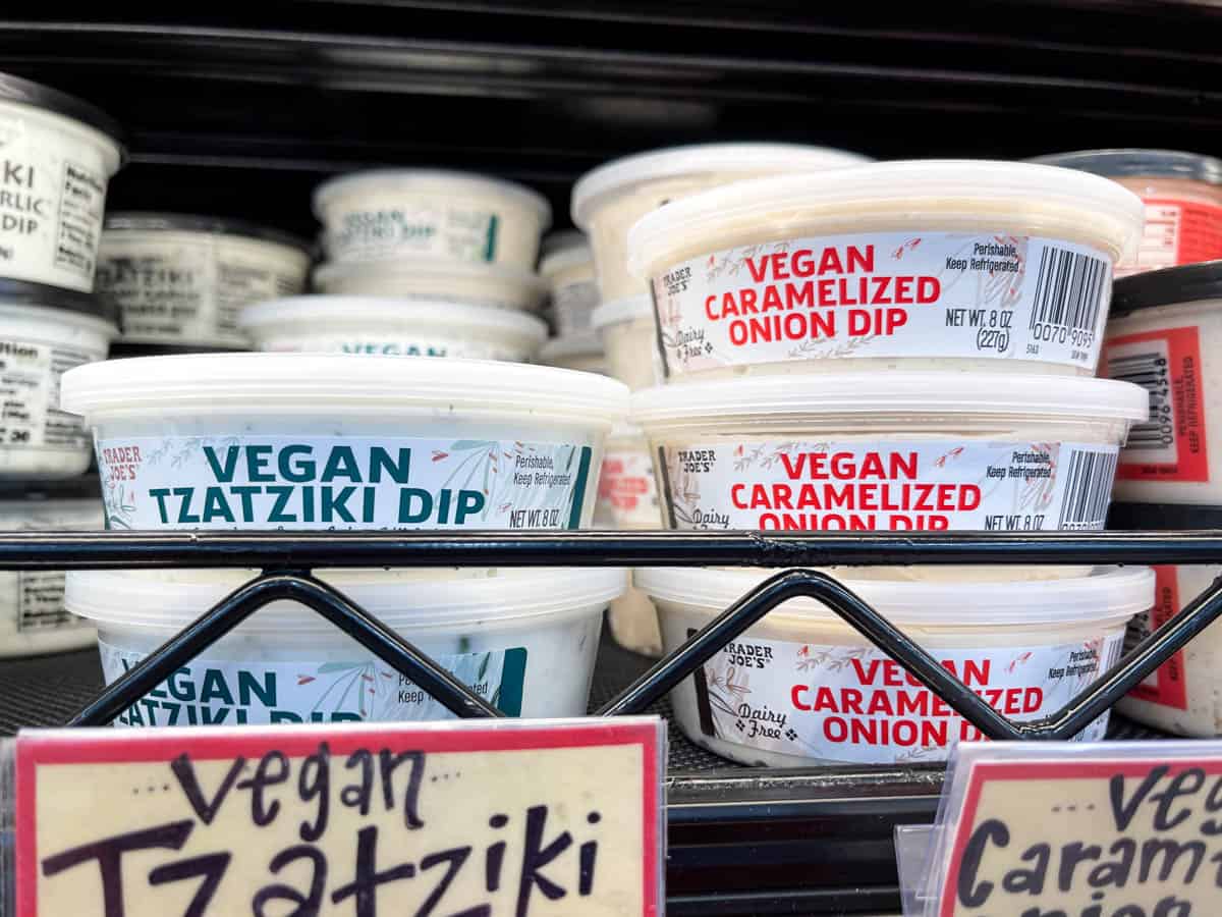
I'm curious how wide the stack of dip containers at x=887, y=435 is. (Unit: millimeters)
110 mm
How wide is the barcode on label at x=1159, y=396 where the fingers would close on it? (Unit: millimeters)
16 mm
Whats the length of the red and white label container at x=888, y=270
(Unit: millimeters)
111 mm
